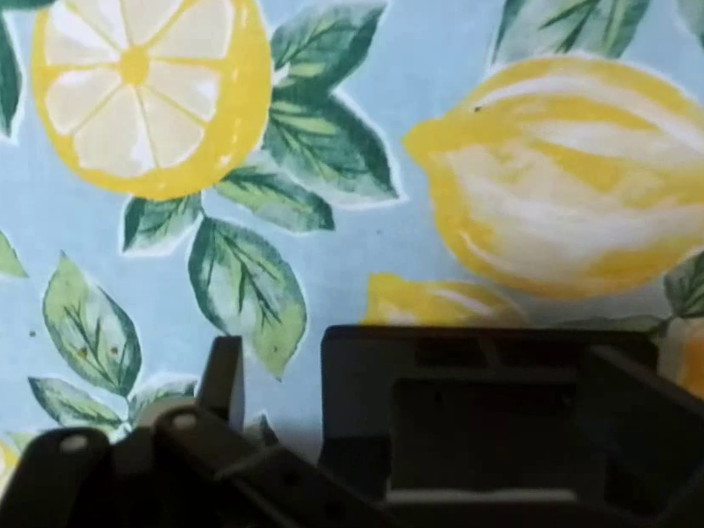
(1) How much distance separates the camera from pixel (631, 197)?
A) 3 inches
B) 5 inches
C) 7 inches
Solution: C
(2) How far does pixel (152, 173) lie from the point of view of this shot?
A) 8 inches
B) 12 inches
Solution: A
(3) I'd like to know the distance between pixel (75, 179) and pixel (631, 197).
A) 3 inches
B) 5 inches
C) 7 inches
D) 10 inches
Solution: C
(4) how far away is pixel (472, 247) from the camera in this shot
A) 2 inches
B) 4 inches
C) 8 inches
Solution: C
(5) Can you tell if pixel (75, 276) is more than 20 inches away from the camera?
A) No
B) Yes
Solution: A
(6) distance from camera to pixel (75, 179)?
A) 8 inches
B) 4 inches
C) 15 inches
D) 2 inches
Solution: A
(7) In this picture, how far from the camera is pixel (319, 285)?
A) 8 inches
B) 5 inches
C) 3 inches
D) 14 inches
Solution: A
